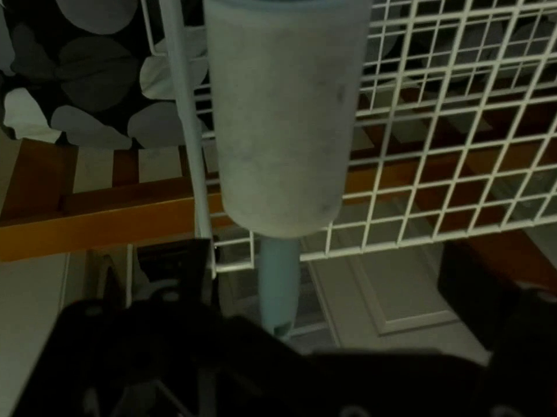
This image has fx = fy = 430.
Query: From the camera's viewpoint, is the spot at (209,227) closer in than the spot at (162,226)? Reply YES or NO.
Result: YES.
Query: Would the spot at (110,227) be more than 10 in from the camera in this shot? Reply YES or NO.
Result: YES.
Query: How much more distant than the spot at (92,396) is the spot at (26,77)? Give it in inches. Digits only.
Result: 19.8
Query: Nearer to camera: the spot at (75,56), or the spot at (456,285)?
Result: spot at (456,285)
